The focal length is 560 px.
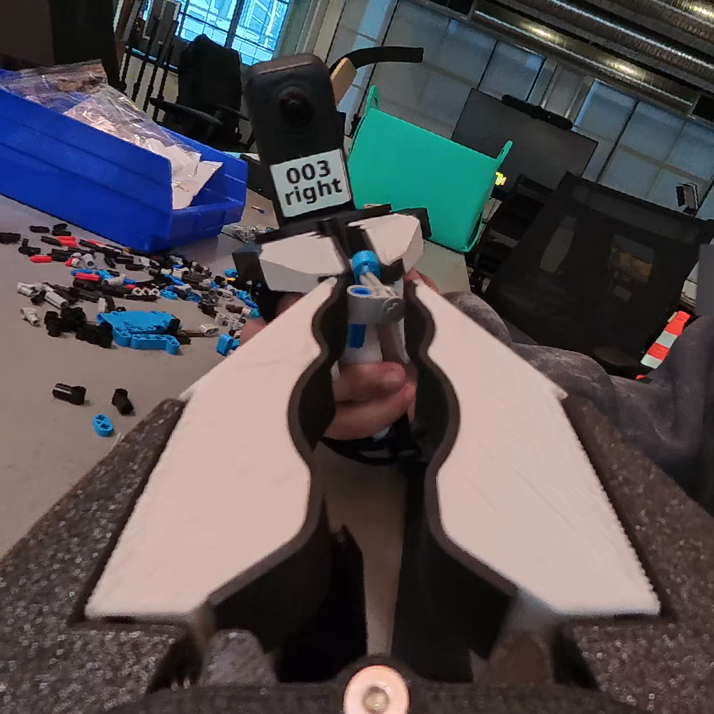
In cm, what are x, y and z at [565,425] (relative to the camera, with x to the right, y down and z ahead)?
(3.3, 1.1, 8.8)

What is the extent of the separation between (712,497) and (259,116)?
39.5cm

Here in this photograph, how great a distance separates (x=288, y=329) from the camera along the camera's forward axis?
0.113 m

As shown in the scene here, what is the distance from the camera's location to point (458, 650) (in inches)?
9.09

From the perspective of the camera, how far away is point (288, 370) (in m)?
0.101

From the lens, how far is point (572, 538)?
0.071m

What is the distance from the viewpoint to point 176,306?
0.496 metres

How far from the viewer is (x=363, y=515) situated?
323mm

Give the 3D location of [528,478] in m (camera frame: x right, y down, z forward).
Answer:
(0.025, 0.017, 0.079)

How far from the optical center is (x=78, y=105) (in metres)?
0.616

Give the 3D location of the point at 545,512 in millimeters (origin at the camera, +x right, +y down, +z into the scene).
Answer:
(25, 20, 74)

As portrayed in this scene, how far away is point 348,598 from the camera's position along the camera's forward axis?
0.264 metres

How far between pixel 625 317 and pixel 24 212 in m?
1.304

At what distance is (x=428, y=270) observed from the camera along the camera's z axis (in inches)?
44.65
